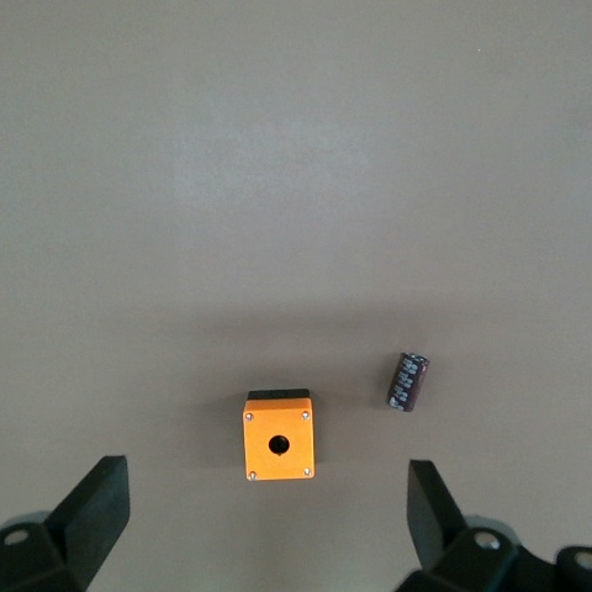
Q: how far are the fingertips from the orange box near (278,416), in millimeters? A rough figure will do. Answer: 340 millimetres.
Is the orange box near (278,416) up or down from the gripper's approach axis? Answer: Down.
